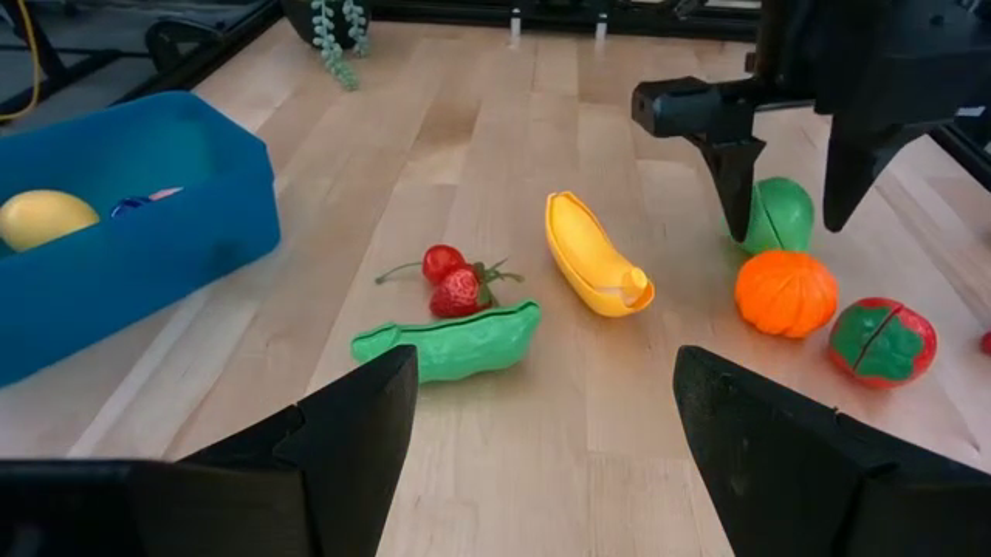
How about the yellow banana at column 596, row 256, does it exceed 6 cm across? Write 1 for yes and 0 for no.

0

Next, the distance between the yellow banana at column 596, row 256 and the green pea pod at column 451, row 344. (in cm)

About 9.6 cm, straight-line.

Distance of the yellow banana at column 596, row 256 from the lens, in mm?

The depth is 276 mm.

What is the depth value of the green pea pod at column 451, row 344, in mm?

That's 237 mm.

